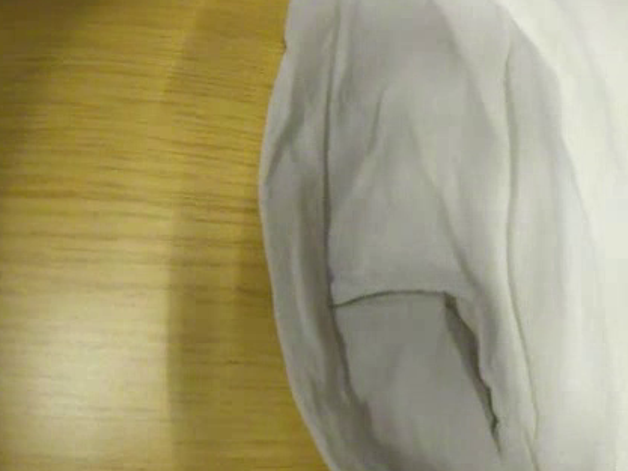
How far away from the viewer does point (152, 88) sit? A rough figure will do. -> 12 centimetres
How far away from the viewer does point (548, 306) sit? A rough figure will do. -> 13 centimetres
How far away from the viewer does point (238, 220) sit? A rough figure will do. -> 12 centimetres
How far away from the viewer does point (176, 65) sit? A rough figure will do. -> 12 centimetres
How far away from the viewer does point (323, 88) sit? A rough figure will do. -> 13 centimetres
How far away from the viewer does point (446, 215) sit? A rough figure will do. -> 12 centimetres
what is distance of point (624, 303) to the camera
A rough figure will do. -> 15 centimetres
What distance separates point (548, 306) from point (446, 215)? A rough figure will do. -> 5 centimetres
